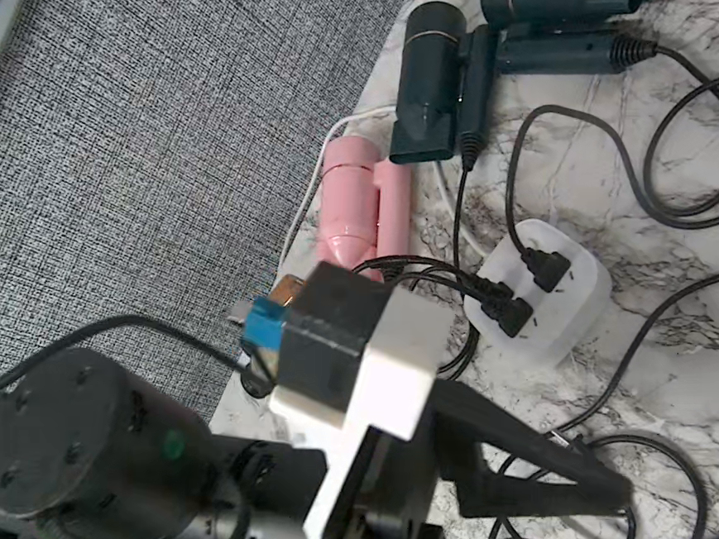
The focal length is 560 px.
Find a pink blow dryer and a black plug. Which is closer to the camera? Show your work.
Pink blow dryer: at (364, 204), depth ≈ 60.6 cm
Black plug: at (546, 263), depth ≈ 42.2 cm
Comparison: 42.2 < 60.6
Answer: black plug
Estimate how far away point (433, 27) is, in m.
0.597
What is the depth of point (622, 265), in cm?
43.1
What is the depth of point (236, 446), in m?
0.249
